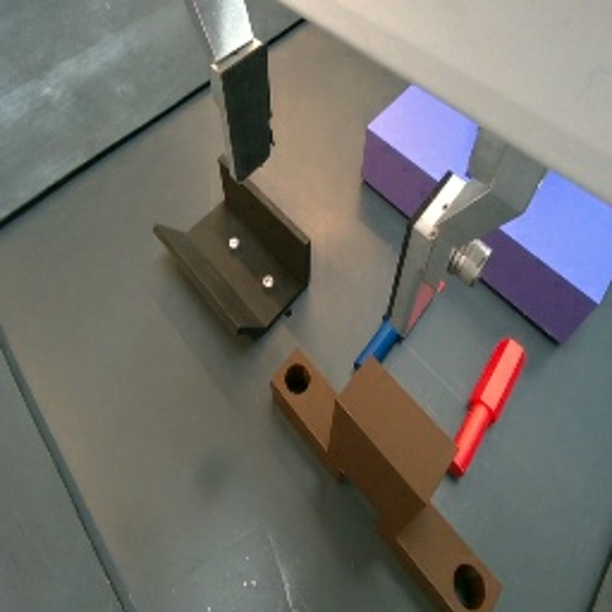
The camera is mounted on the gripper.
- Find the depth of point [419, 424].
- 197 millimeters
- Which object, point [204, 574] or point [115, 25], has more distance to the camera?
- Point [115, 25]
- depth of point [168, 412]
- 305 millimeters
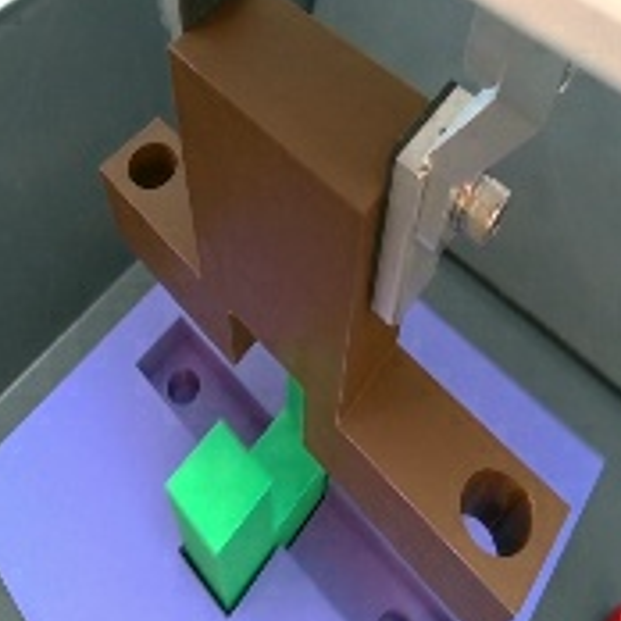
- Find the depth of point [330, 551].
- 279 millimeters
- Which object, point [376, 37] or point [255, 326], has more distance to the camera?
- Point [376, 37]
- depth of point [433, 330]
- 316 millimeters
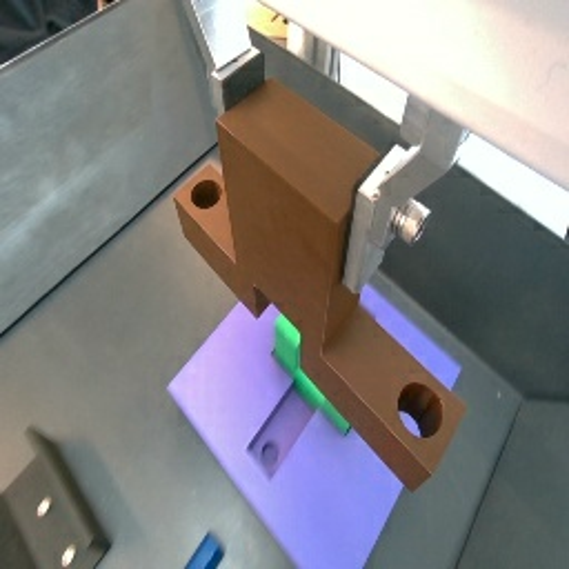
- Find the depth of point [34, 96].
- 460 millimeters
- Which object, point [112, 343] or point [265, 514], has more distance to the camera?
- Point [112, 343]
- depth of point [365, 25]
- 74 millimeters
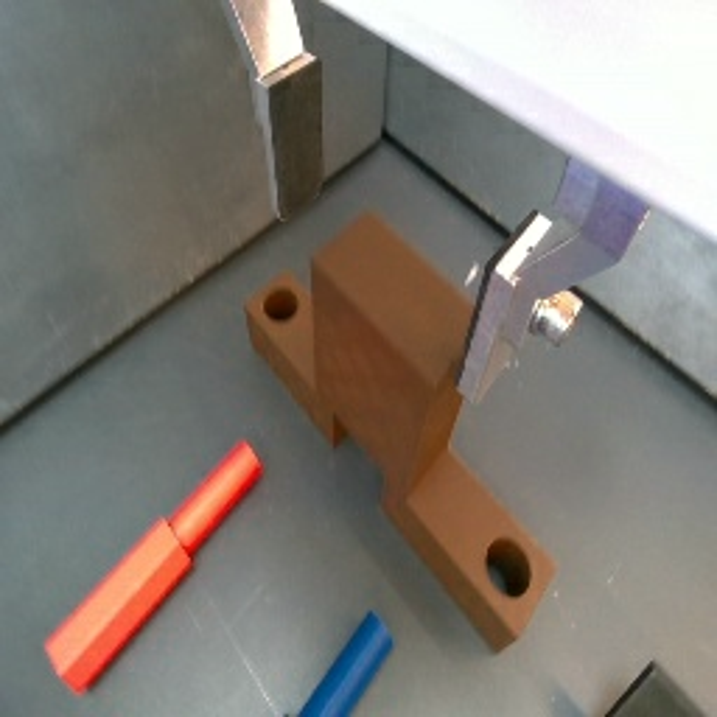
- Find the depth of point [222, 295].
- 283 millimeters
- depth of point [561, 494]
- 231 millimeters
